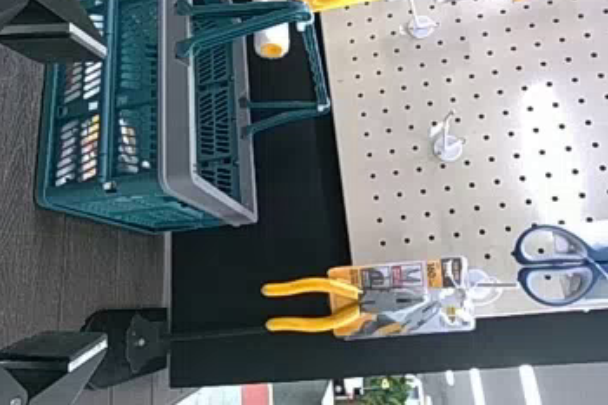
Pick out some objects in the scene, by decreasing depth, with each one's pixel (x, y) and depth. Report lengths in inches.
white pegboard hook: [447, 146], 18.6 in
white pegboard hook: [483, 289], 16.9 in

